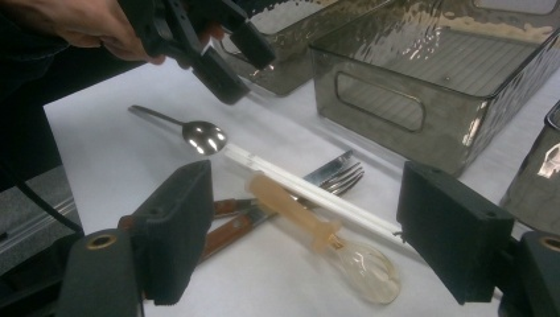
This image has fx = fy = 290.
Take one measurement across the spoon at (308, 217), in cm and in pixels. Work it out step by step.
Real size ≈ 12.5 cm
Edges: (260, 173), (395, 296)
Apparent size = √((395 − 260)² + (296 − 173)²) = 183 px
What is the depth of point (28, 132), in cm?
111.8
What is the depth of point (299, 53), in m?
0.326
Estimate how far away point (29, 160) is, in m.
1.182
